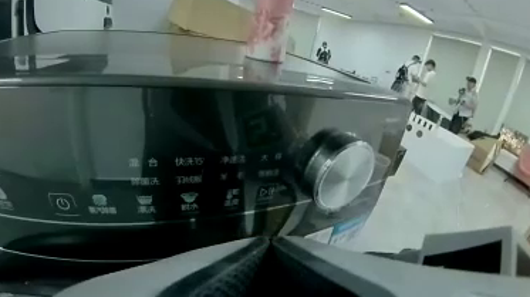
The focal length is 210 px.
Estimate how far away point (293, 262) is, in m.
0.079
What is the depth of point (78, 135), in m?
0.091
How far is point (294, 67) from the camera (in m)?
0.227
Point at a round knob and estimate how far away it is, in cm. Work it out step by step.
Pixel: (340, 169)
Edge pixels: (317, 204), (358, 140)
Apparent size = sqrt((358 - 317)**2 + (204 - 140)**2) = 76 px
Physical size ~ 5.8 cm
Distance from the camera = focal length * physical size / apparent size = 210 * 5.8 / 76 = 16.0 cm
